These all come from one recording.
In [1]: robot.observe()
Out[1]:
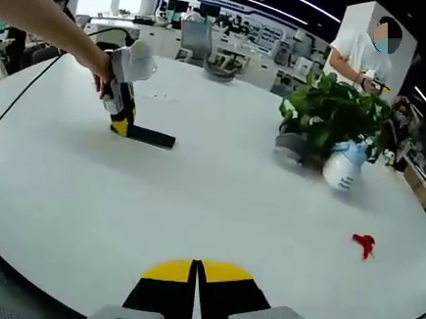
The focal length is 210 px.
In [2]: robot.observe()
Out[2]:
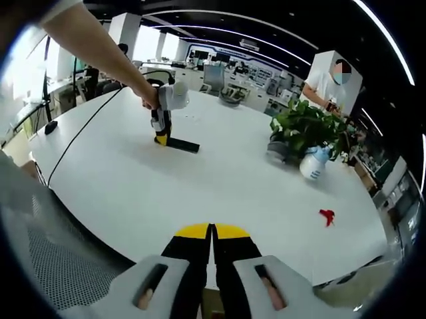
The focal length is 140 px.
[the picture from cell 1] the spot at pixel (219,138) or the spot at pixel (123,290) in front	the spot at pixel (123,290)
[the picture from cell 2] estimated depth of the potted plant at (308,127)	439 mm
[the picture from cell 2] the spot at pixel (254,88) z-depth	2342 mm
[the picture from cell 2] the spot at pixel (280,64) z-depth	4076 mm
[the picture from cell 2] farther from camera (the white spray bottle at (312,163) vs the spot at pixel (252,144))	the spot at pixel (252,144)
